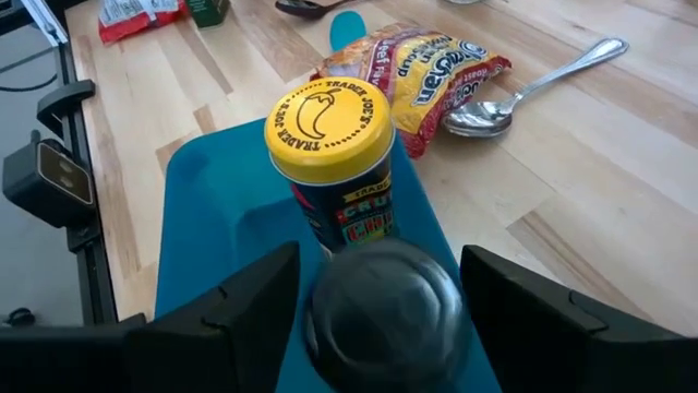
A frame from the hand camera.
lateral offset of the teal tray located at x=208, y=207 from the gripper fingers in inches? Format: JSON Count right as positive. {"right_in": -4.0}
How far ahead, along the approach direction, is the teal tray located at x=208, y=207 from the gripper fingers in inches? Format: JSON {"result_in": 4.5}
